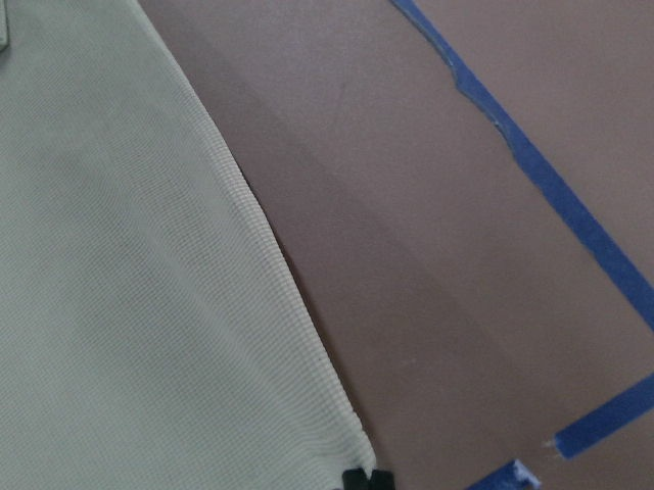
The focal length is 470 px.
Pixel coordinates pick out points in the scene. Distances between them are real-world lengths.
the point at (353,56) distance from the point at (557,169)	4 in.
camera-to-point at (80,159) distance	10 in.
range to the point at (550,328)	7 in.
